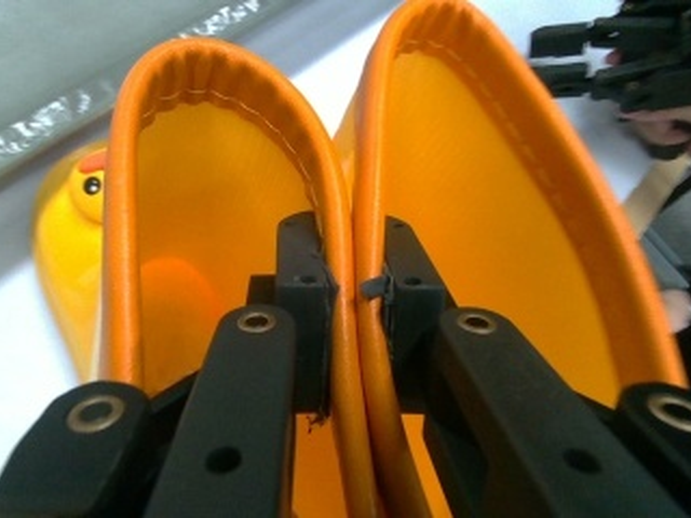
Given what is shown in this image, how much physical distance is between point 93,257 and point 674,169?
1.532 feet

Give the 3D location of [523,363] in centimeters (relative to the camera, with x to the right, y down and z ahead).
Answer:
(2.5, 1.5, 6.8)

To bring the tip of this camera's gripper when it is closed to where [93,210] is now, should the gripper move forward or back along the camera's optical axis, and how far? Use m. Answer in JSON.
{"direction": "forward", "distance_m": 0.091}

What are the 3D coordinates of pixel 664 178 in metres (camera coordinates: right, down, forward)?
(0.273, -0.070, 0.421)

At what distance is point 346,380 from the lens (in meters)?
0.086

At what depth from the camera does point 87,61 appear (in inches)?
10.22

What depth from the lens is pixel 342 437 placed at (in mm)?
83

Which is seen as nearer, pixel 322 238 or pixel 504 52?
pixel 322 238

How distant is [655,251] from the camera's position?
4.319ft

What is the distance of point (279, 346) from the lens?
0.070 m

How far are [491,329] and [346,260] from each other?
3.2 centimetres

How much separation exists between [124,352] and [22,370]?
0.178 meters

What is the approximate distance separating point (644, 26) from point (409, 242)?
350 millimetres

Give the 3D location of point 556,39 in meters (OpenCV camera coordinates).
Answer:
(0.160, -0.167, 0.368)

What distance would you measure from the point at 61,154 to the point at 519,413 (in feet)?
0.867

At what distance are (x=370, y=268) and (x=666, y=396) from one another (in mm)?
50

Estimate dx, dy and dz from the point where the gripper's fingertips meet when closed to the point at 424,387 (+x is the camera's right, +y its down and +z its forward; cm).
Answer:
(1.8, 2.9, -1.9)

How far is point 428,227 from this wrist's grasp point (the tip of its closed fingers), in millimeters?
94

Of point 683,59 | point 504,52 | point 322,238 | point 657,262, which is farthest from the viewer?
point 657,262

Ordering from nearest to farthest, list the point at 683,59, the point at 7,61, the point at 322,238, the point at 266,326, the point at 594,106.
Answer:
the point at 266,326 → the point at 322,238 → the point at 7,61 → the point at 683,59 → the point at 594,106

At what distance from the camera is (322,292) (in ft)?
0.277

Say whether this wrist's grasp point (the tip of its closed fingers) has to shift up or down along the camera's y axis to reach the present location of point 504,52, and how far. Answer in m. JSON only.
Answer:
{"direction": "up", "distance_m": 0.074}

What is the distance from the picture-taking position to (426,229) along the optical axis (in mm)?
193

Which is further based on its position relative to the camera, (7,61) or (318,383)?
(7,61)

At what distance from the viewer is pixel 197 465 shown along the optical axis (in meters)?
0.049

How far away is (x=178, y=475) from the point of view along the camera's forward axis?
0.048m

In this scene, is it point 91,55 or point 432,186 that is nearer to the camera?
point 432,186
